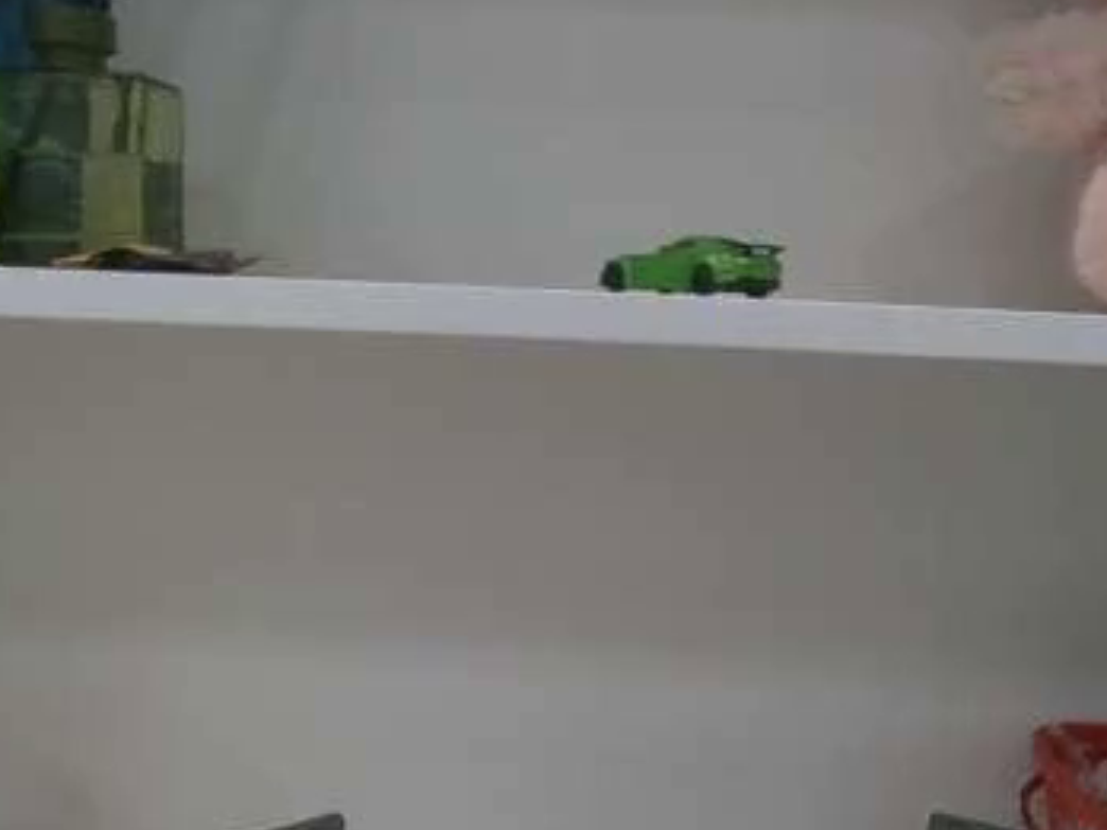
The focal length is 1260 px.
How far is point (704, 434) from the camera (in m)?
0.707
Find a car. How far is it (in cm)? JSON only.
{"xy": [695, 262], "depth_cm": 50.4}
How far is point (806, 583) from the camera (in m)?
0.722
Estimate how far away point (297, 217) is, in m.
0.691
